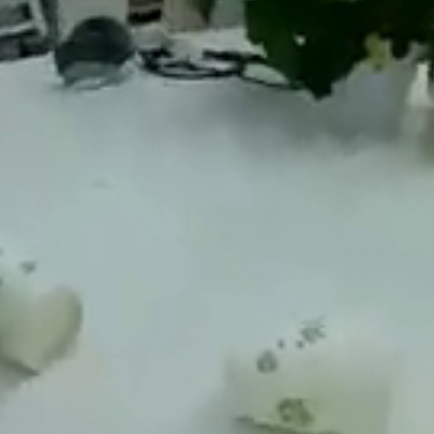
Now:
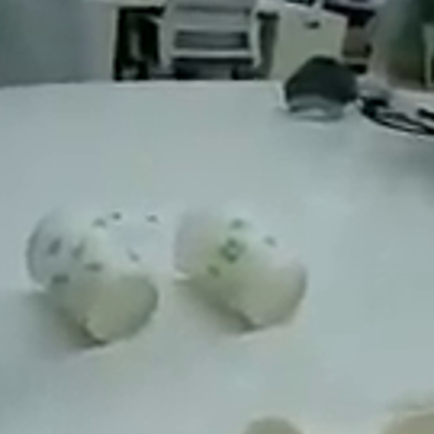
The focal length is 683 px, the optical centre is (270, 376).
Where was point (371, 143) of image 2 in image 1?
[153, 101]
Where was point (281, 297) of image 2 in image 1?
[53, 331]
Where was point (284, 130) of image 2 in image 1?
[59, 107]
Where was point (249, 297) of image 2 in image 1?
[17, 340]
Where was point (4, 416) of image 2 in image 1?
out of view
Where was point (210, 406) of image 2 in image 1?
out of view
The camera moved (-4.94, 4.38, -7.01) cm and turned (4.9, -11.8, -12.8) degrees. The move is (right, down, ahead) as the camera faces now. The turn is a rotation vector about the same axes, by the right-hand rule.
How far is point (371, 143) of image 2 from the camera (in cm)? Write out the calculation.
Match in image 1: (153, 101)
Lens distortion: too large to triangulate
Estimated depth ≈ 97.4 cm
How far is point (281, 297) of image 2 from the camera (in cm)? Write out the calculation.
Match in image 1: (53, 331)
Lens distortion: too large to triangulate
Estimated depth ≈ 47.8 cm
